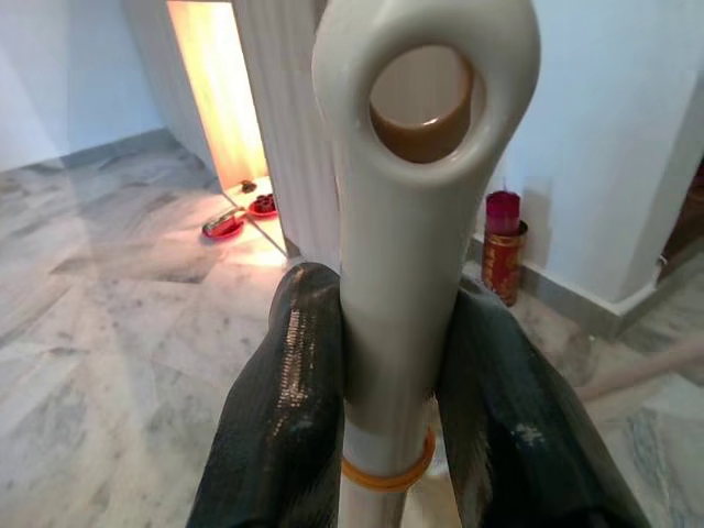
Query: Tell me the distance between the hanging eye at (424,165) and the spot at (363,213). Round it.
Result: ~1 cm.
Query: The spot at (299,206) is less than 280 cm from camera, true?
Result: Yes.
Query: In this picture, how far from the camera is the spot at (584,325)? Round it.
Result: ~105 cm.
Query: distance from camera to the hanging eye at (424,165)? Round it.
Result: ~6 cm.
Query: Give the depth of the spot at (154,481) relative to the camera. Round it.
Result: ~85 cm.
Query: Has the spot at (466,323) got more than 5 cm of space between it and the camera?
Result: Yes.
